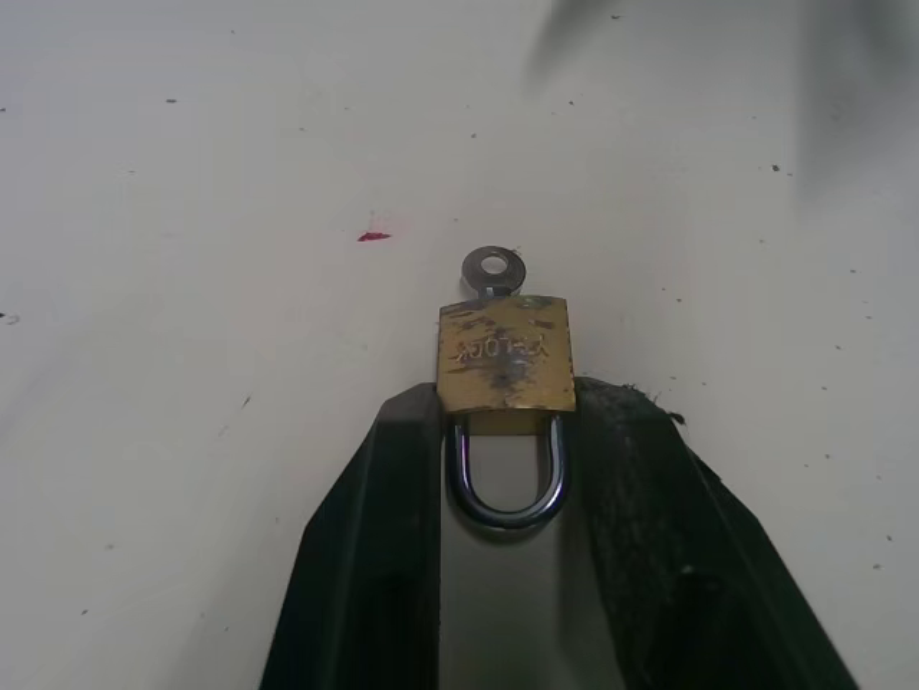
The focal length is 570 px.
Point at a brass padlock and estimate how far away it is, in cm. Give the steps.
Position in the image: (506, 373)
Edges: (438, 393), (573, 381)
Size in the image = sqrt((573 - 438)**2 + (393 - 381)**2) = 136 px
Physical size ~ 2.3 cm
Depth = focal length * physical size / size in the image = 570 * 2.3 / 136 = 9.6 cm
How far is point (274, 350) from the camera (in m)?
0.116
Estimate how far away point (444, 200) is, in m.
0.135
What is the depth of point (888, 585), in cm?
8.8
